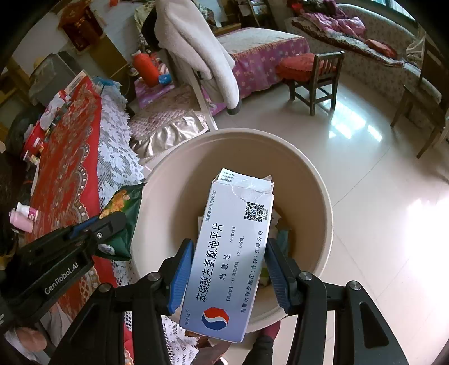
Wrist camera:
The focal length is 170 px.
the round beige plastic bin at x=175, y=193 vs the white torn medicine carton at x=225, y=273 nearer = white torn medicine carton
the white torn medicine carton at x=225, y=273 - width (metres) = 0.044
